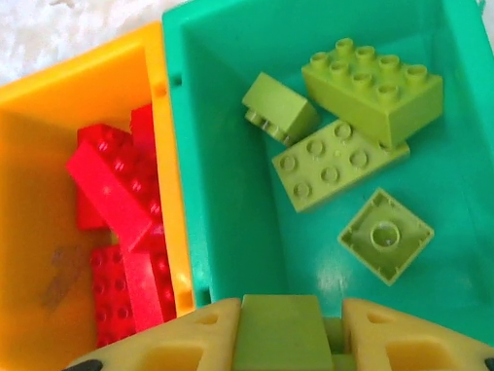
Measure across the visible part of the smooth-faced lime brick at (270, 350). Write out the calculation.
Physical size: about 1.8 cm
Edges: (234, 350), (330, 350)
Size in the image = 330 - 234 = 96 px
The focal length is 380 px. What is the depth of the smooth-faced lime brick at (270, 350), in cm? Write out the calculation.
Depth = focal length * physical size / size in the image = 380 * 1.8 / 96 = 7.1 cm
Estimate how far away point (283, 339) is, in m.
0.074
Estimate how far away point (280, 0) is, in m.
0.157
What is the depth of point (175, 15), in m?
0.167
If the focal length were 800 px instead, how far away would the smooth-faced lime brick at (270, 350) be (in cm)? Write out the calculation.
Depth = focal length * physical size / size in the image = 800 * 1.8 / 96 = 15.0 cm
